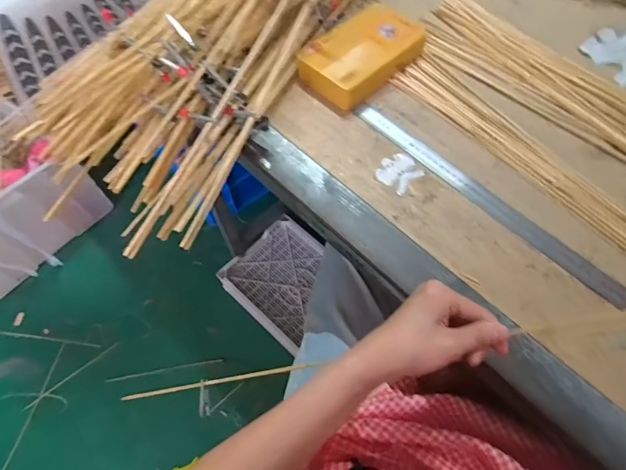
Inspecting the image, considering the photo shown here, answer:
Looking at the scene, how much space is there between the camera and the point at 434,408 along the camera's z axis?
476mm

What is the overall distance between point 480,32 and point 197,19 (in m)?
0.438

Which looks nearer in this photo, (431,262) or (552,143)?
(431,262)

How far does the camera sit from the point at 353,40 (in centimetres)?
55.8

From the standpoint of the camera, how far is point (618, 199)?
47.1 centimetres

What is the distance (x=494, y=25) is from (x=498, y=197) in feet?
1.102

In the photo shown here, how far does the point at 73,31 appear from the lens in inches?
22.61

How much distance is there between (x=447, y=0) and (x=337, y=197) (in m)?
0.430

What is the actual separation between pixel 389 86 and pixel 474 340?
399 millimetres

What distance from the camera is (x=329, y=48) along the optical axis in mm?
552

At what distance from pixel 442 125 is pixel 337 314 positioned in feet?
0.993

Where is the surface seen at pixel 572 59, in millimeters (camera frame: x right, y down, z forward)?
(411, -278, 591)

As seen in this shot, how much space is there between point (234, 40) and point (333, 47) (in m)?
0.136

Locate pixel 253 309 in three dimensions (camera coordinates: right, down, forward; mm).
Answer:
(-148, 191, 1033)

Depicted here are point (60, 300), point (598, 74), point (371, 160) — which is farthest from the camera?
point (60, 300)

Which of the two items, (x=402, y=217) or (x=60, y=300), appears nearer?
(x=402, y=217)

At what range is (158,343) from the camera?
42.84 inches

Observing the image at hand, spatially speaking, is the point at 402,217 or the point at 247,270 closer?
the point at 402,217

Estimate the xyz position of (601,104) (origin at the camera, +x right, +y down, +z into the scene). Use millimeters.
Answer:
(418, -188, 539)

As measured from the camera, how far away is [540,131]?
1.721 feet

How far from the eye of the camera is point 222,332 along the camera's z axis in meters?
1.095

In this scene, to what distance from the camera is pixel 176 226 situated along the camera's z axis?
17.74 inches

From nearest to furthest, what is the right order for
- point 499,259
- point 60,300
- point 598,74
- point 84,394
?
point 499,259 → point 598,74 → point 84,394 → point 60,300
